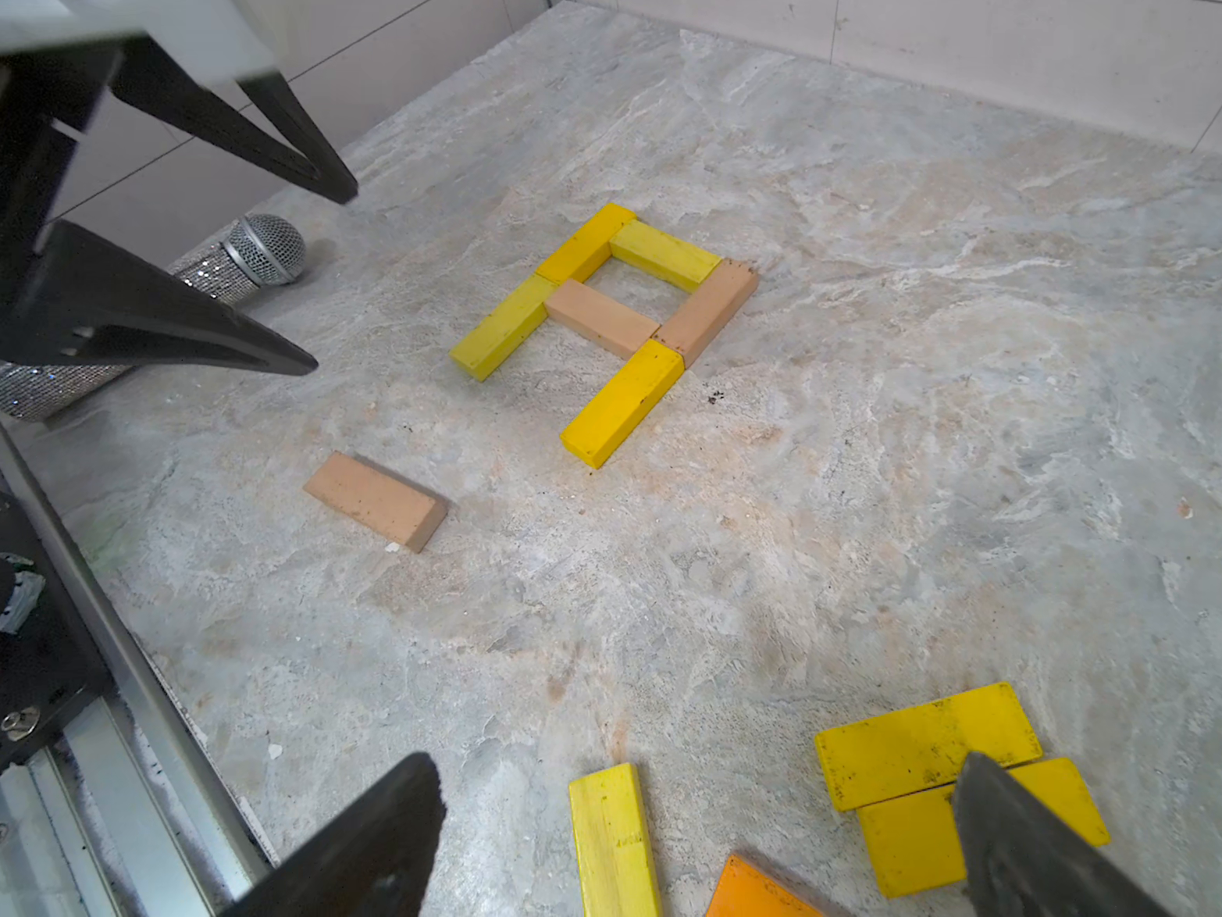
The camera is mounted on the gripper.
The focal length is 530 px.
Please tell me how long the yellow block at (890, 755) is.
Answer: Looks like 91 mm.
Pick the farther one: the yellow bar at (619, 886) or the glittery silver microphone.
Answer: The glittery silver microphone is the more distant one.
